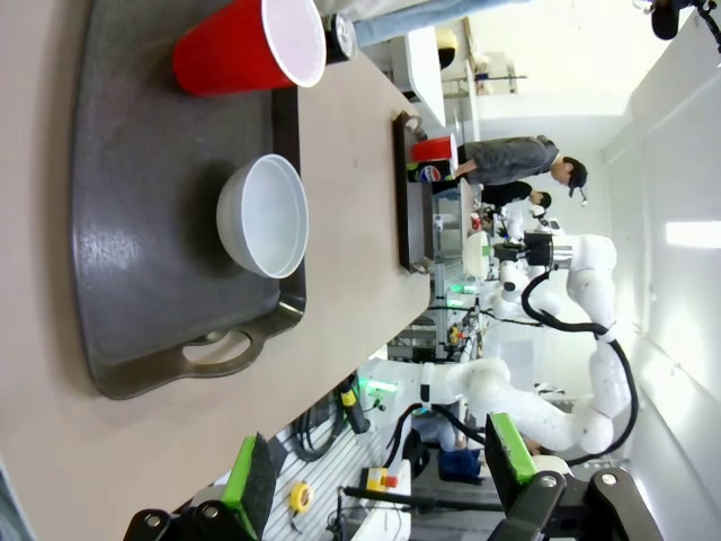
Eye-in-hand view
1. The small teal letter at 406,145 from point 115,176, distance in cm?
No small teal letter visible.
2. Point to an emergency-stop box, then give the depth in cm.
382,479, 109.2 cm
